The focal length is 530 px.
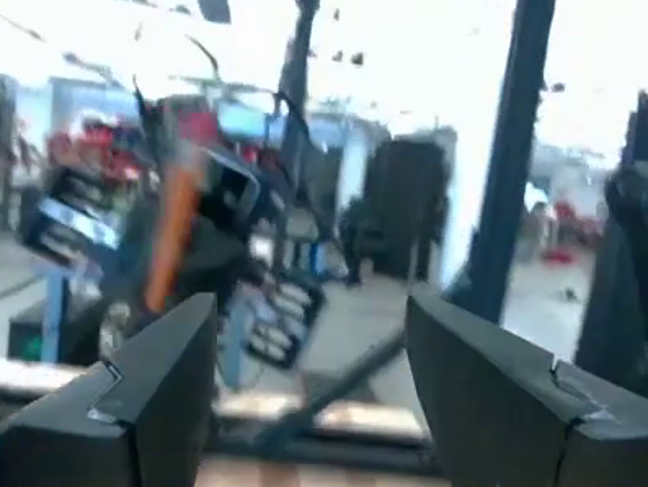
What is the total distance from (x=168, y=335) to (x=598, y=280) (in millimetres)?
3179

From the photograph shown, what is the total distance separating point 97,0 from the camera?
4529mm

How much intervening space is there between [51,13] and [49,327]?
13.208ft

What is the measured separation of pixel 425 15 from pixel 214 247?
461.2cm

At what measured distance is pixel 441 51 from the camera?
4.567 metres

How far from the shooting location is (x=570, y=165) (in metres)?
4.718

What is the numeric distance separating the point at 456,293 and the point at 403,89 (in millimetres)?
4286

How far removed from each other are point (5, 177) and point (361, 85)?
3398 millimetres

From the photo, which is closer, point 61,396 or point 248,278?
point 61,396

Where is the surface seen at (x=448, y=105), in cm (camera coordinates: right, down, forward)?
(107.3, -121.3, 472.6)

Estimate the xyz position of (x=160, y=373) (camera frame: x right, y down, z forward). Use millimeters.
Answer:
(-21, 17, 68)

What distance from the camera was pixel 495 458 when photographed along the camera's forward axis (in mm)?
78

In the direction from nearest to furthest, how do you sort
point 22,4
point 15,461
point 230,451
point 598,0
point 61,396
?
point 15,461, point 61,396, point 230,451, point 598,0, point 22,4

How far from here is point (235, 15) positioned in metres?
4.505

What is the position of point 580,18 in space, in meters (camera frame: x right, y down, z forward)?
(1.885, -1.665, 4.039)

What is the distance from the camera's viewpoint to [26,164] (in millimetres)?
4703

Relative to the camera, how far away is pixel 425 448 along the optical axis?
0.677 metres

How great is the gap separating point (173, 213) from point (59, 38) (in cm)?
519.3

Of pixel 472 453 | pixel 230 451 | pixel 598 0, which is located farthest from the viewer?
pixel 598 0

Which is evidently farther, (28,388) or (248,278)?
(28,388)

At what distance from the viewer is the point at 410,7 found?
4.368m

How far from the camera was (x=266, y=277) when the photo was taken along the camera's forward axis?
1.014ft

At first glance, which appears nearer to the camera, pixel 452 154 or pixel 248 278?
pixel 248 278
